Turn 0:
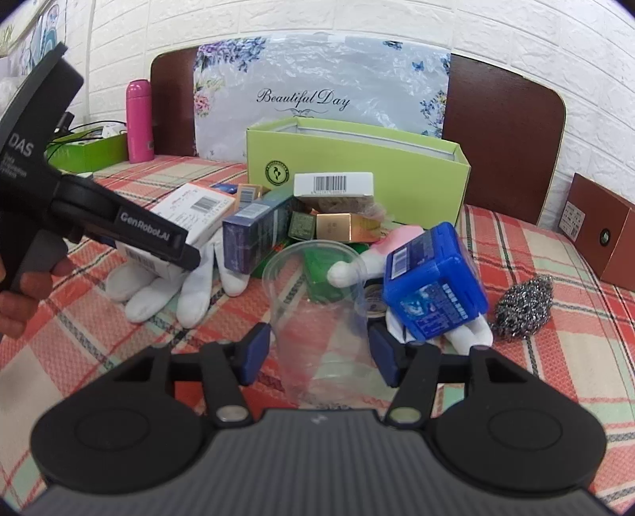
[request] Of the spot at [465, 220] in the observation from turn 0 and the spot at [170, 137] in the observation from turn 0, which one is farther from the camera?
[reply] The spot at [170, 137] in the observation from turn 0.
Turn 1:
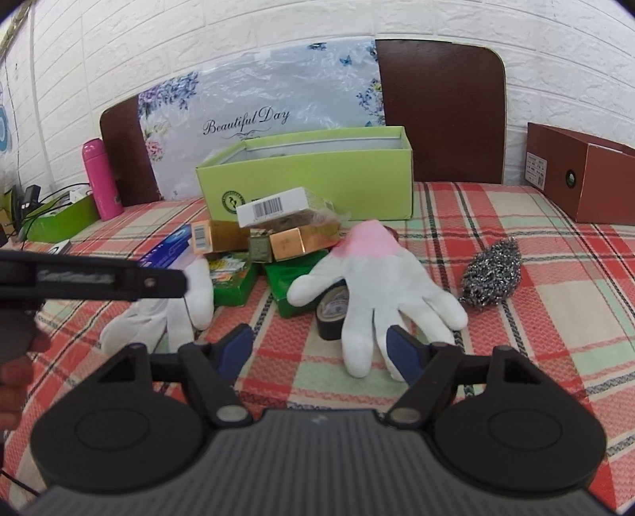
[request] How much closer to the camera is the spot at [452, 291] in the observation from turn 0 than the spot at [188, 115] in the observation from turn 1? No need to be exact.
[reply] 314 millimeters.
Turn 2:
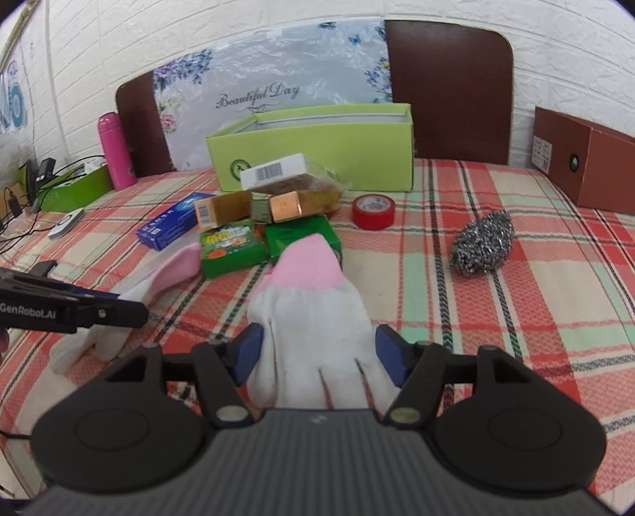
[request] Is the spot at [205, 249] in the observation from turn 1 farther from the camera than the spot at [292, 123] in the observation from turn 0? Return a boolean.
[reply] False
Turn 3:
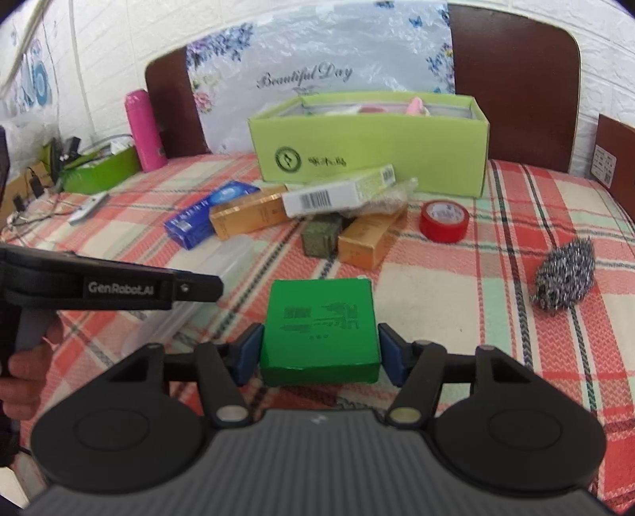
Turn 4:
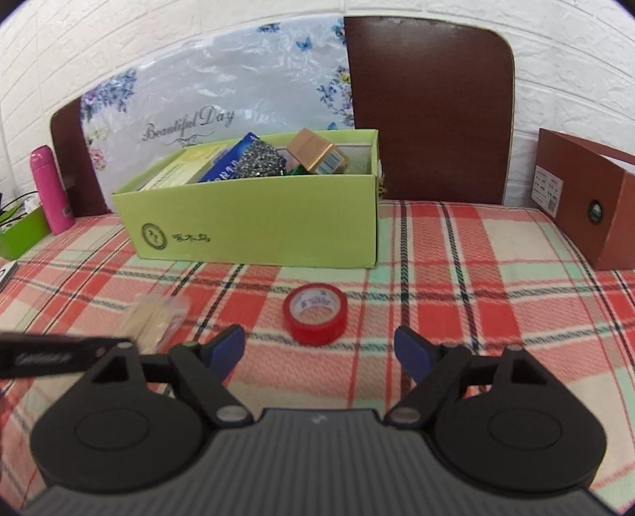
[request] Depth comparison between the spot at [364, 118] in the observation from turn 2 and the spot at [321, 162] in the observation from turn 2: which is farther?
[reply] The spot at [364, 118] in the observation from turn 2.
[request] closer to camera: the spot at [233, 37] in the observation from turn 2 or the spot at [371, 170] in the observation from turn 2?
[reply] The spot at [371, 170] in the observation from turn 2.
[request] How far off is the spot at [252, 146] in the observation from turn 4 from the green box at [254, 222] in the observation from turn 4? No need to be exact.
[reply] Approximately 81 millimeters.
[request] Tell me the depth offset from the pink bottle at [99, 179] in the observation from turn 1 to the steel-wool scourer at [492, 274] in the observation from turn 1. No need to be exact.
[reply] Approximately -328 millimeters.
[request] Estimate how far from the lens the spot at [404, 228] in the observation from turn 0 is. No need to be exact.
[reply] Approximately 282 millimeters.
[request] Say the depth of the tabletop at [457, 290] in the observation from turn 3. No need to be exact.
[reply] Approximately 200 millimeters.
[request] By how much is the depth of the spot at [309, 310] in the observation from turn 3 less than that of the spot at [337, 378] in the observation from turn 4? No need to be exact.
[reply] 34 millimeters.
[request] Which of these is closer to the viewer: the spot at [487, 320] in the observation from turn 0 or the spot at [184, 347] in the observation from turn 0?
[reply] The spot at [184, 347] in the observation from turn 0.
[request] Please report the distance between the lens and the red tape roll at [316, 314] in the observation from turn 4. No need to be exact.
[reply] Approximately 205 millimeters.
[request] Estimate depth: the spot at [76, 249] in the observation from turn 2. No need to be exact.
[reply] Approximately 356 millimeters.
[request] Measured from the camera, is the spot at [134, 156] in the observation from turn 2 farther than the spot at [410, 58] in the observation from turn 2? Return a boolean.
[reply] True
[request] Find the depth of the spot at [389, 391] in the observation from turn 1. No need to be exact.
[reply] Approximately 167 millimeters.
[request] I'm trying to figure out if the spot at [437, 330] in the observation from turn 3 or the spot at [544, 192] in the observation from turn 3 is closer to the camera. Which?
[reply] The spot at [437, 330] in the observation from turn 3.
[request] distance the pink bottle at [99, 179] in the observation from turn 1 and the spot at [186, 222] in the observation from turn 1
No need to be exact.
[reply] Approximately 333 millimeters.
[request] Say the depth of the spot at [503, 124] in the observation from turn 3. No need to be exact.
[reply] Approximately 347 millimeters.
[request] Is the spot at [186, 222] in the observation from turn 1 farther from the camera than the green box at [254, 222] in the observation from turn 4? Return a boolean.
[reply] True
